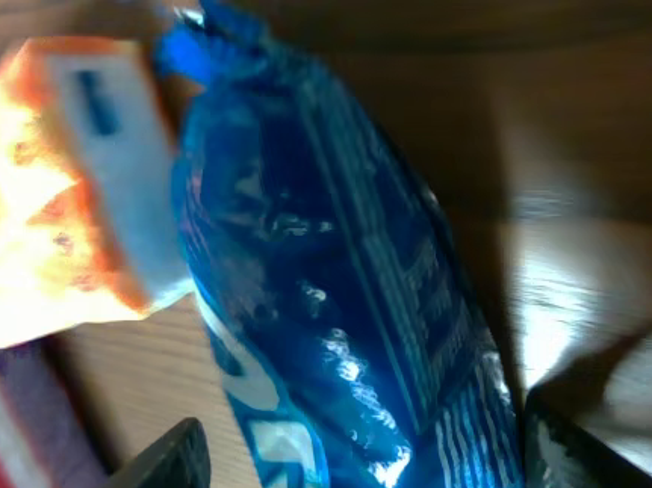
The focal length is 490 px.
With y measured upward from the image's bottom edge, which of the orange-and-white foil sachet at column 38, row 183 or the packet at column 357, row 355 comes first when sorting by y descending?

the orange-and-white foil sachet

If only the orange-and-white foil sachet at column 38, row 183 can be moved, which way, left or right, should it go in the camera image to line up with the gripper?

right

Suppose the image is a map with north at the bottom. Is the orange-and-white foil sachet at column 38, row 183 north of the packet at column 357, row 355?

no

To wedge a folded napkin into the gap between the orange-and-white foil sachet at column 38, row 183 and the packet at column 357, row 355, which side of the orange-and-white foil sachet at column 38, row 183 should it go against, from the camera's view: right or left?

right

